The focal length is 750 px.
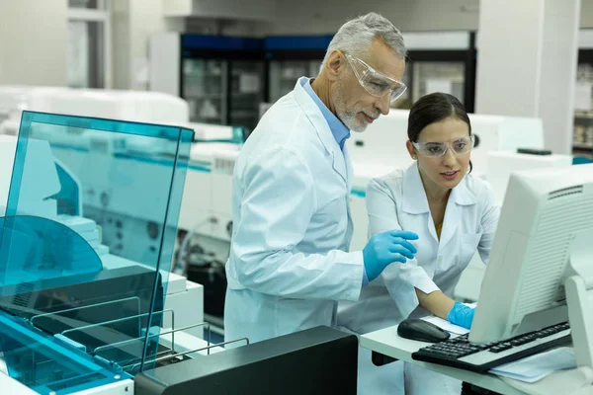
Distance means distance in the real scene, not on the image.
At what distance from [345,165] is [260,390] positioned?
729mm

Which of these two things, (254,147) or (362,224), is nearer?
(254,147)

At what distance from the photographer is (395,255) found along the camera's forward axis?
5.60ft

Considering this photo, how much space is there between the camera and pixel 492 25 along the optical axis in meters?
5.06

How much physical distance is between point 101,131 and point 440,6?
22.9ft

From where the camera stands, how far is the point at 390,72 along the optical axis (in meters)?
1.84

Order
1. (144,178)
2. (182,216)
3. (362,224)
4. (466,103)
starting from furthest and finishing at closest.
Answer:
(466,103) > (182,216) > (362,224) > (144,178)

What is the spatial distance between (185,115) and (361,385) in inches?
145

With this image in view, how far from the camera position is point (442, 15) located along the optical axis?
26.3 ft

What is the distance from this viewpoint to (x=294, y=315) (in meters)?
1.90

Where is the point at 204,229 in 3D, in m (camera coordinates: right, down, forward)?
(-0.56, 0.19, 4.55)

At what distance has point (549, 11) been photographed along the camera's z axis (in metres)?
5.05

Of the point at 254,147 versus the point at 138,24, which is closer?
the point at 254,147

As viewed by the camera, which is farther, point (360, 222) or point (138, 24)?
point (138, 24)

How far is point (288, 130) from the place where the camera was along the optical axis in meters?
1.82

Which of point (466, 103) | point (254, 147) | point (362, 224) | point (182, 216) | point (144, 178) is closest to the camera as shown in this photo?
point (144, 178)

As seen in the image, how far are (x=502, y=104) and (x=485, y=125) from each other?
148cm

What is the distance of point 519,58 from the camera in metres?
4.97

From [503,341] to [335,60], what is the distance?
2.58 ft

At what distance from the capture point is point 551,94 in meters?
5.31

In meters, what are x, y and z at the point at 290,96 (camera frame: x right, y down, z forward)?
(-0.02, -0.27, 1.97)

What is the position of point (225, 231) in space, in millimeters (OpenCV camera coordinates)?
(-412, 199, 4391)

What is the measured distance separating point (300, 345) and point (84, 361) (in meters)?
0.42
